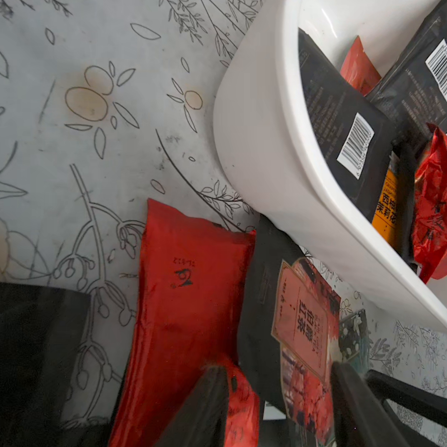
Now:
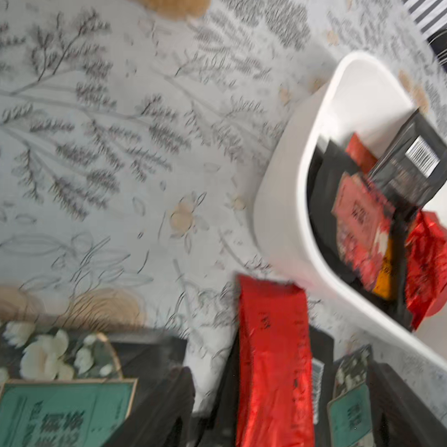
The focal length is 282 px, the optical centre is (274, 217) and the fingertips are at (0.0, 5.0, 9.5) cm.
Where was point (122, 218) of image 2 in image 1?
out of view
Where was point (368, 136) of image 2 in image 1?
[376, 43]
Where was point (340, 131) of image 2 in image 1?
[337, 36]
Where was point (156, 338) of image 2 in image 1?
[30, 292]
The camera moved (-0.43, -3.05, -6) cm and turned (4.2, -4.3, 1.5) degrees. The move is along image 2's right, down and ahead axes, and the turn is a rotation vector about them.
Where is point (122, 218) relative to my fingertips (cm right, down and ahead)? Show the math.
Same point in image 1: out of view, so can't triangulate
Depth by eye ≈ 14.8 cm
Right of the camera = (x − centre x) × depth / focal length = (122 − 274) × 14.8 / 282 = -8.0 cm
Down from the camera = (y − centre y) × depth / focal length = (218 − 217) × 14.8 / 282 = 0.1 cm
Offset = (right, down, depth) − fingertips = (-8.0, 0.1, 14.8) − (0.0, 5.0, 9.5) = (-8.0, -4.9, 5.3) cm
Between the fingers? no
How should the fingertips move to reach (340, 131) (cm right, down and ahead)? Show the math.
Same point in image 1: (337, 36)
Lens distortion: small
Corrected for the turn = (337, 36) rotated by (-4.2, 4.3, -1.5) degrees = (352, 59)
Disparity in y = 59 − 131 = -72 px
Pixels from centre = 59 − 217 = -158 px
Depth = (focal length × move down − pixels from centre × move ahead) / disparity = (282 × (-3.05) − (-158) × (-6)) / (-72) = (-860.1 − 948) / (-72) = -1808.1 / (-72) = 25.1 cm
Right of the camera ≈ 5.9 cm
Down from the camera ≈ -7.2 cm
Offset = (right, down, depth) − fingertips = (5.9, -7.2, 25.1) − (0.0, 5.0, 9.5) = (5.9, -12.2, 15.6) cm
Between the fingers? no
